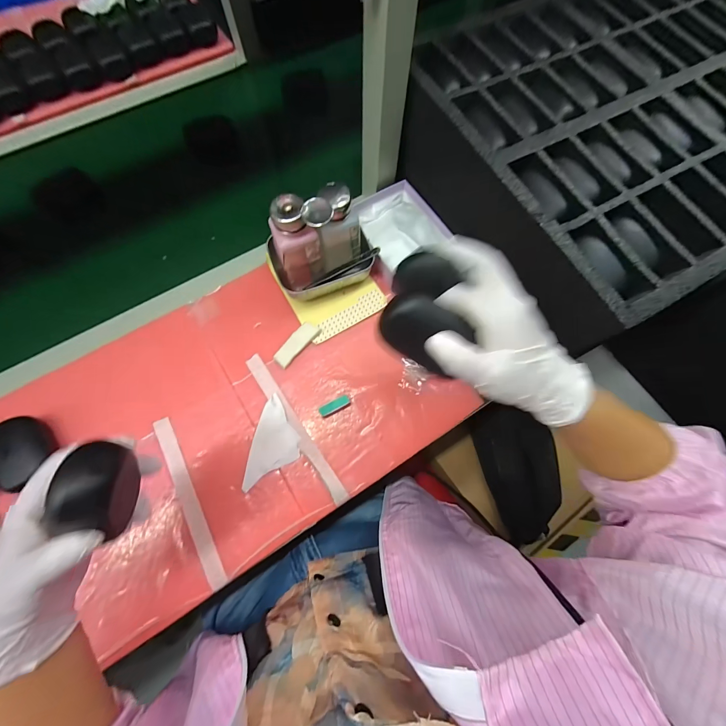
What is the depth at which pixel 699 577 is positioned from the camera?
0.180 m

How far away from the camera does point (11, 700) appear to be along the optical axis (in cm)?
21.9

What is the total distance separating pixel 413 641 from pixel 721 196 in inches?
20.20

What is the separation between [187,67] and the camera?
0.593 meters

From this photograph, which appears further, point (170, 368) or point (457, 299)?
point (170, 368)

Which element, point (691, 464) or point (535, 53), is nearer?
point (691, 464)

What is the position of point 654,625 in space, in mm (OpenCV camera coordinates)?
(166, 149, 174)

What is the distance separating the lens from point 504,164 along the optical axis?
32.6cm

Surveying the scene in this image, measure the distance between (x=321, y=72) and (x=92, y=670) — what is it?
2.924 feet

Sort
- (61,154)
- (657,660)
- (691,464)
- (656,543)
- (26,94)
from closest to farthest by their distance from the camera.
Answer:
(657,660), (656,543), (691,464), (61,154), (26,94)

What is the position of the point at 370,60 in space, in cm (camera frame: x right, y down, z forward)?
(0.8, -32.8, 33.1)

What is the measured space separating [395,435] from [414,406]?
0.047 metres

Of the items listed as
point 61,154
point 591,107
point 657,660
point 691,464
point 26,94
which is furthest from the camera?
point 26,94

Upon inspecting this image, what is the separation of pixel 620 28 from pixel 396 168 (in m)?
0.328

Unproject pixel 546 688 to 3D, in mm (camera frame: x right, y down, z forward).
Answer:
(89, 157, 147)

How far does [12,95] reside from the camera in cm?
53.7

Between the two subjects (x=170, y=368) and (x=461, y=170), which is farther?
(x=170, y=368)

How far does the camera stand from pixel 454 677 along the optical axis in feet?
0.499

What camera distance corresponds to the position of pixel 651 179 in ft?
1.075

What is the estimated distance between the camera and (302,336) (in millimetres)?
424

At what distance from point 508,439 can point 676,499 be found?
0.276 m

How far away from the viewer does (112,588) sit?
13.37 inches

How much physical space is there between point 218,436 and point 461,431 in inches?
16.81
